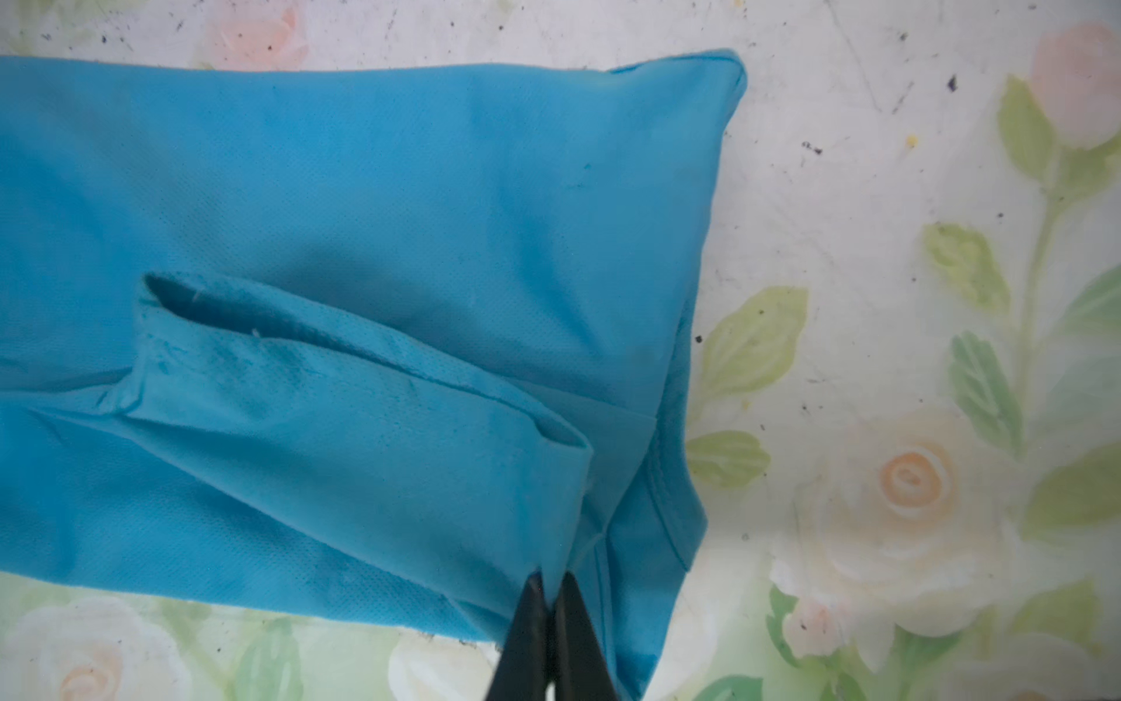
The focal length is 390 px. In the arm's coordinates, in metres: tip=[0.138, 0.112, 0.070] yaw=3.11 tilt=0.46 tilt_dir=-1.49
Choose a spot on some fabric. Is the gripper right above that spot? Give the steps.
Fabric: pixel (348, 290)
Spot straight below the gripper: (553, 503)
Offset right in the image ≈ -0.082 m
Offset up in the image ≈ 0.079 m
Image right, in the arm's axes = (cos(yaw), sin(yaw)) = (cos(3.11), sin(3.11)) = (-1.000, 0.032)
Image up, in the arm's axes = (-sin(yaw), cos(yaw)) = (-0.032, -1.000)
Move = offset right × image right + offset up × image up = -0.082 × (-1.000, 0.032) + 0.079 × (-0.032, -1.000) = (0.079, -0.082) m
Goal = tip + move = (0.138, 0.112) + (0.079, -0.082) = (0.217, 0.030) m
Length of the move = √(0.079² + (-0.082)²) = 0.114 m
Lined up (within 0.02 m)? 0.114 ≥ 0.02, so no
